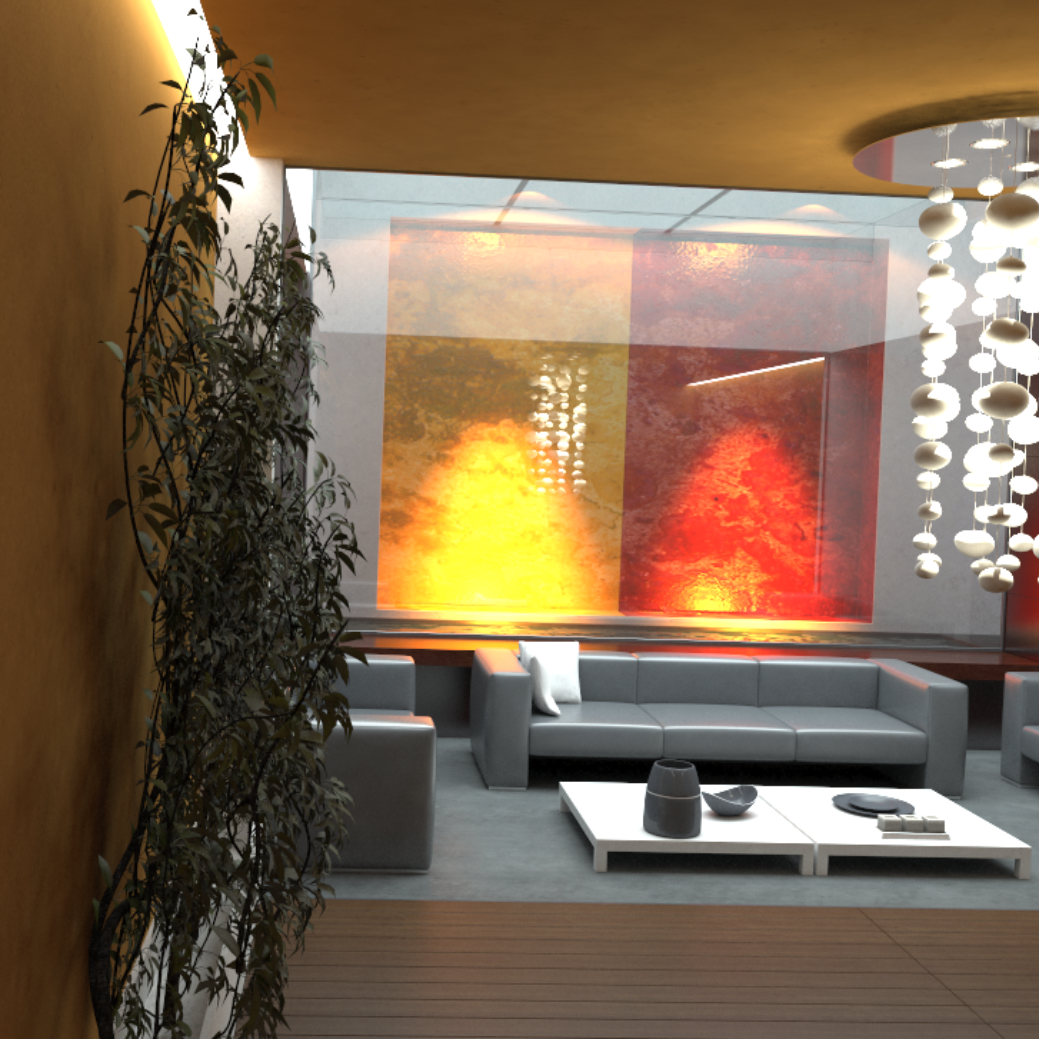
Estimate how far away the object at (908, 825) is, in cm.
593.2
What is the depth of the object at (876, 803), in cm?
638.2
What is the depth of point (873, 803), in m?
6.369
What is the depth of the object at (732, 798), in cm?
619.1
